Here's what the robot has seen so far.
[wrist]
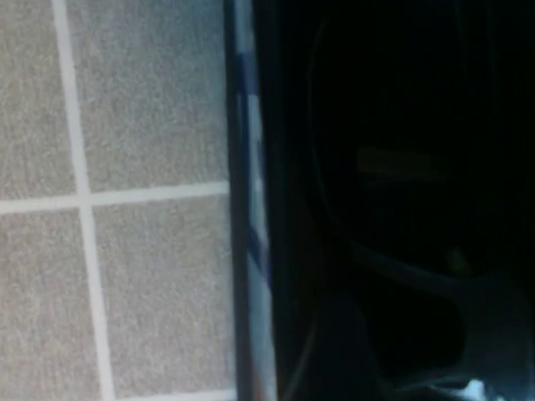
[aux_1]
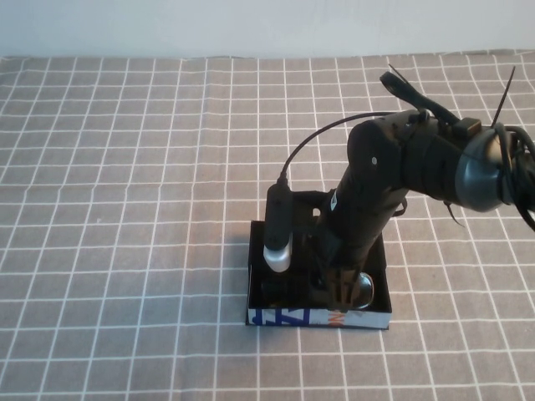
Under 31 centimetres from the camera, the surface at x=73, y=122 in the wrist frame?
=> yes
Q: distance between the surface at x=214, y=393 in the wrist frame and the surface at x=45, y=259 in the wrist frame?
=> 5 centimetres
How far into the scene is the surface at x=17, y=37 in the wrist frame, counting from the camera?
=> 14 centimetres
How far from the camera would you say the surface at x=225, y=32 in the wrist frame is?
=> 14 centimetres
